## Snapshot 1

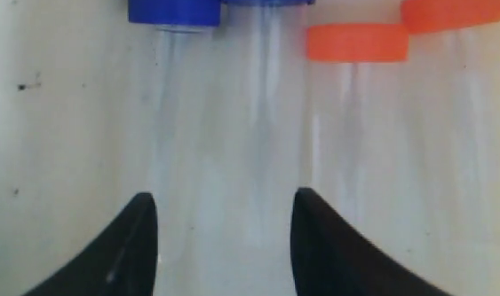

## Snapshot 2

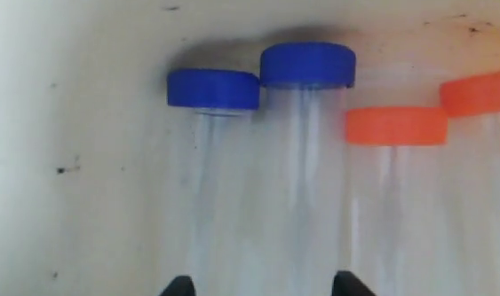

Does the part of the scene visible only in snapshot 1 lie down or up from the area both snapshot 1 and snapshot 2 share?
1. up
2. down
2
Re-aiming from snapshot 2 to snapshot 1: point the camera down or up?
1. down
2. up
1
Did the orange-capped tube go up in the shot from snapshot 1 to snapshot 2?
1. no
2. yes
1
